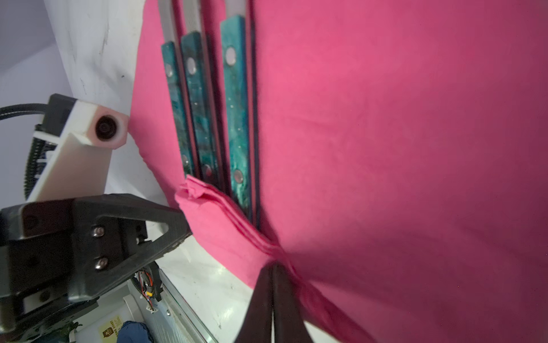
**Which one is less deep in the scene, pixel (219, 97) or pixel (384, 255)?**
pixel (384, 255)

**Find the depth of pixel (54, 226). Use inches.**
5.0

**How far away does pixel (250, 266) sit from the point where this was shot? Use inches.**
3.9

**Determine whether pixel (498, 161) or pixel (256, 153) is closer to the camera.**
pixel (498, 161)

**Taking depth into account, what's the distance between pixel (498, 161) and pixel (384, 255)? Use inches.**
1.4

